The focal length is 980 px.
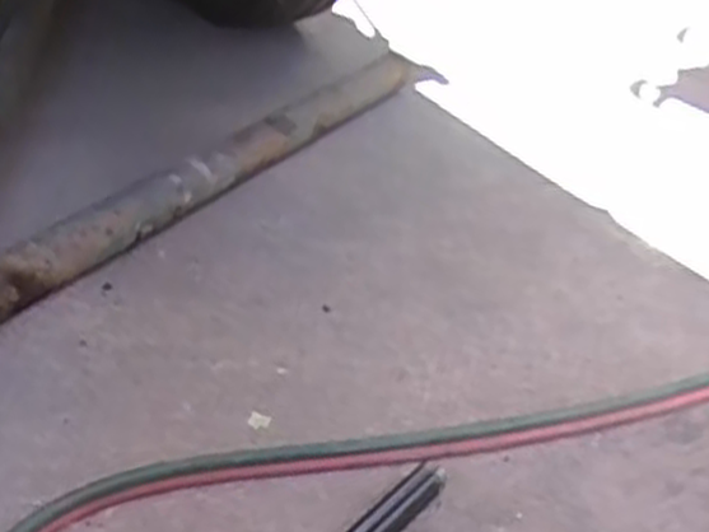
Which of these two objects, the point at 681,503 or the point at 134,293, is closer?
the point at 681,503

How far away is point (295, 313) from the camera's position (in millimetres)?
1017

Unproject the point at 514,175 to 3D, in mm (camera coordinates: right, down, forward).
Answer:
(224, -127, 1383)

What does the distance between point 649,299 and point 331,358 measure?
0.377m

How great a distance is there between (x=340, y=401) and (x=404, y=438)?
0.096 metres

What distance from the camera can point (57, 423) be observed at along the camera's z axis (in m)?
0.830

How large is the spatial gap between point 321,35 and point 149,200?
1014 millimetres

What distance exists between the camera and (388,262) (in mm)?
1147

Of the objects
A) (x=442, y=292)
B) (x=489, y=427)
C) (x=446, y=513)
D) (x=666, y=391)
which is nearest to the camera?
(x=446, y=513)

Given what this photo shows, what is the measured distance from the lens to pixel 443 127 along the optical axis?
1.581 m

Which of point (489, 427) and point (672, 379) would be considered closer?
point (489, 427)

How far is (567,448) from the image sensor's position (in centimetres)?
86.4

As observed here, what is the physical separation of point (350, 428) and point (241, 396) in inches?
4.05

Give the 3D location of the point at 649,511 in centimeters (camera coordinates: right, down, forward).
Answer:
(24.0, 20.0, 81.1)

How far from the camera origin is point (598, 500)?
0.817 meters

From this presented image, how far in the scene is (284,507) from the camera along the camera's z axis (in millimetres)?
769

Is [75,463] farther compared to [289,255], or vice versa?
[289,255]

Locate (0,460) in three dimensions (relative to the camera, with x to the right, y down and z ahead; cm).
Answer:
(-28.5, 15.6, 78.2)

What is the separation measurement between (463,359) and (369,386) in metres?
0.105

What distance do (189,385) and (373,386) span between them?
0.565 feet

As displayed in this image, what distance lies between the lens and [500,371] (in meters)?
0.961

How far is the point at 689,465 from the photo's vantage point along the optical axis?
2.842 ft

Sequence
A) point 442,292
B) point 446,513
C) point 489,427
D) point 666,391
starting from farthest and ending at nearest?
point 442,292, point 666,391, point 489,427, point 446,513
